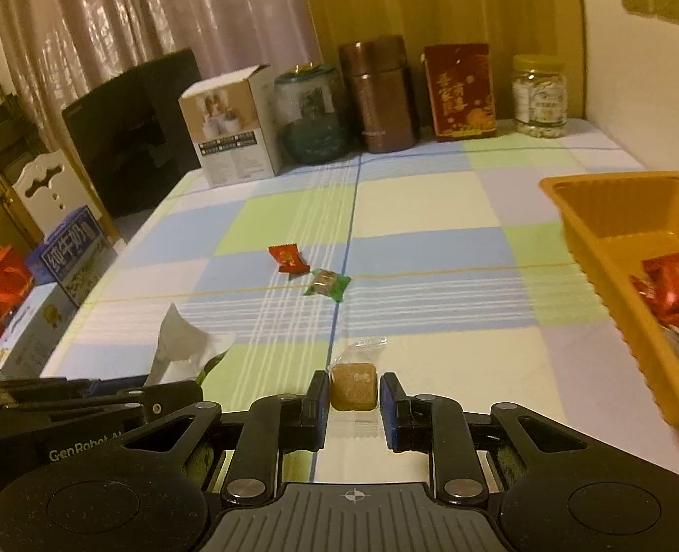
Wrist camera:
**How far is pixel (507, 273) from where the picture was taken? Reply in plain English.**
32.3 centimeters or so.

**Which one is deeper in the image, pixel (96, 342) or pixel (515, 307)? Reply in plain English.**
Pixel (96, 342).

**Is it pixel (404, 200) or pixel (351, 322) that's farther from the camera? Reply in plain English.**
Pixel (404, 200) is deeper.

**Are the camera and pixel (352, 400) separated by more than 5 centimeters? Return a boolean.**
True

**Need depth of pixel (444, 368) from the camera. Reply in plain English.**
Maybe 26.3 centimeters.

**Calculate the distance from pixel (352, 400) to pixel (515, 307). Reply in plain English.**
About 21.6 centimeters.

